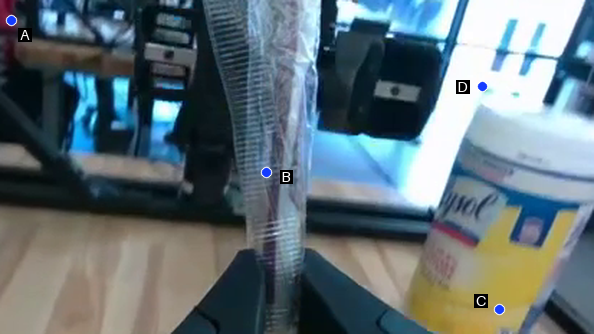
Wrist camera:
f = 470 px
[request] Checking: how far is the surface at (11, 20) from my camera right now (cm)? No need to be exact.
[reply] 147 centimetres
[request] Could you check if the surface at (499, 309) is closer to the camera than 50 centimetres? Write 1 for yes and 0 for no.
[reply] 1
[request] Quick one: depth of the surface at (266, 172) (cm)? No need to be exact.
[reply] 10 centimetres
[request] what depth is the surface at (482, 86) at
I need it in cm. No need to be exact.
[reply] 488 centimetres
